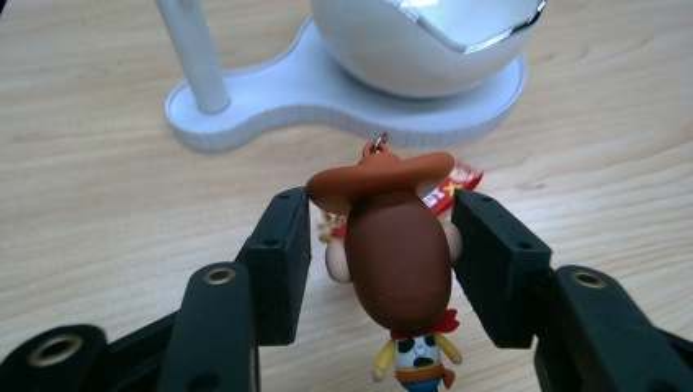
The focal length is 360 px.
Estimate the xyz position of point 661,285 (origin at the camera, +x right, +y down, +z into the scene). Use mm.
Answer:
(163, 46, 183)

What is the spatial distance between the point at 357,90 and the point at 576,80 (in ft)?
0.575

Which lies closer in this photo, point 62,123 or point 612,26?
point 62,123

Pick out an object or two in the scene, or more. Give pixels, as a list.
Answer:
- red tag [450, 190]

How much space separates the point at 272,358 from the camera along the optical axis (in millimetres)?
157

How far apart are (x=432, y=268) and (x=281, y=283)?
0.101ft

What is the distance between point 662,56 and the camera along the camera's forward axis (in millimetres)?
294

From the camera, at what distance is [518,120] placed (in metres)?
0.245

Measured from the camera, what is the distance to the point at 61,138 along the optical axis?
221 mm

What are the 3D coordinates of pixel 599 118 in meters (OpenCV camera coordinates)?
(0.179, -0.055, 0.250)

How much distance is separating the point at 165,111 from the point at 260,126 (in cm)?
5.8

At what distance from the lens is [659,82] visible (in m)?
0.275

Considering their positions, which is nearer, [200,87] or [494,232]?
[494,232]

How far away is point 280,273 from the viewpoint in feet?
0.236

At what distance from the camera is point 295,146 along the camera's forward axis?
0.737 feet

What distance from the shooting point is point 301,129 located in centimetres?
23.2

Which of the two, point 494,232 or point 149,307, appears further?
point 149,307

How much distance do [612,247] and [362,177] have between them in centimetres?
18.8
